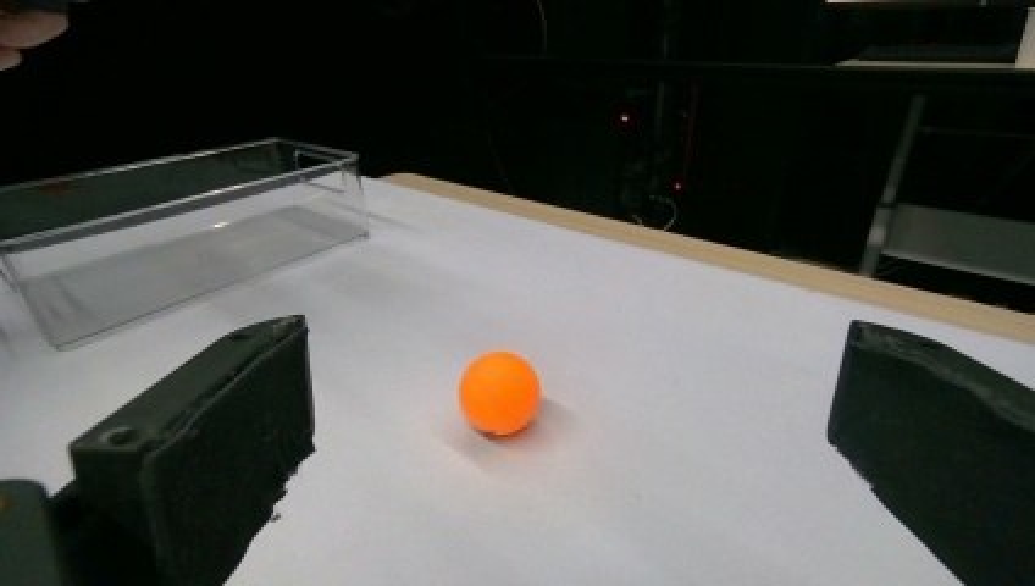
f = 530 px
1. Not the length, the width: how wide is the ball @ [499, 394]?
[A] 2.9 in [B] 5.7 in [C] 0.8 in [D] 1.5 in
D
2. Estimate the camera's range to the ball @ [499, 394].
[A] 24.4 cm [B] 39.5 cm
A
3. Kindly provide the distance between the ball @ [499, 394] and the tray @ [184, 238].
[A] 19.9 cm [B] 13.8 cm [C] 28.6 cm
C
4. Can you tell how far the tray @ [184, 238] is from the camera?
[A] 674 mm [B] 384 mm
B
